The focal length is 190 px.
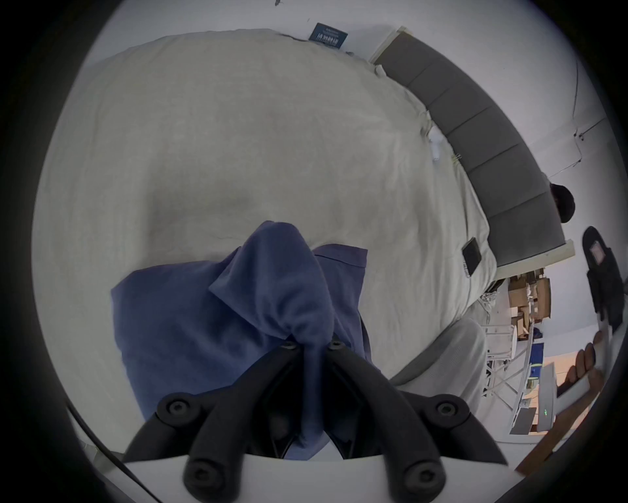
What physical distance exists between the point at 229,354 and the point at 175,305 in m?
0.07

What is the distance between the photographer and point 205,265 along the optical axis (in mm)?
149

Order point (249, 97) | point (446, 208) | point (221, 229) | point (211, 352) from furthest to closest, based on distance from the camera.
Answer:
point (446, 208)
point (249, 97)
point (221, 229)
point (211, 352)

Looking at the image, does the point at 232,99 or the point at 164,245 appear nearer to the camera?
the point at 164,245

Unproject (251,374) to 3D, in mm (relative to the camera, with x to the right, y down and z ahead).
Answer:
(-27, 52, 65)

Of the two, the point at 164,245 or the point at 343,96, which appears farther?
the point at 343,96

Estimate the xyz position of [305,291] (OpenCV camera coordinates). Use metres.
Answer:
(-0.006, 0.024, 0.110)

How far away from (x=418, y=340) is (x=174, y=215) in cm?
36.7

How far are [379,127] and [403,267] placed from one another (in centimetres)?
30.0

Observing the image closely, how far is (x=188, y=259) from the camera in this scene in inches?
5.65

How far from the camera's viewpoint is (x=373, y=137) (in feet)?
1.00

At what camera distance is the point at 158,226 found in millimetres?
136

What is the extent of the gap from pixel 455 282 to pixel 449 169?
0.37 metres

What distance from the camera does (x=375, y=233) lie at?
0.802 feet

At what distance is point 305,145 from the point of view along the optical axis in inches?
9.09

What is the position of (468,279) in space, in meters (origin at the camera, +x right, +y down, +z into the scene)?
(0.381, 0.069, 0.353)

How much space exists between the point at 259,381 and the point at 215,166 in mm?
205

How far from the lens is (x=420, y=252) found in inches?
10.91

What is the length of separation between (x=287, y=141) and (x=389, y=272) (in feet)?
0.74

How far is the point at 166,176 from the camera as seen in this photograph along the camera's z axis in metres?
0.15

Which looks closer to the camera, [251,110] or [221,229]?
[221,229]

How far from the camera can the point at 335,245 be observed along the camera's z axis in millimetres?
209

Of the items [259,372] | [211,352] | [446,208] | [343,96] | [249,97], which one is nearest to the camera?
[259,372]
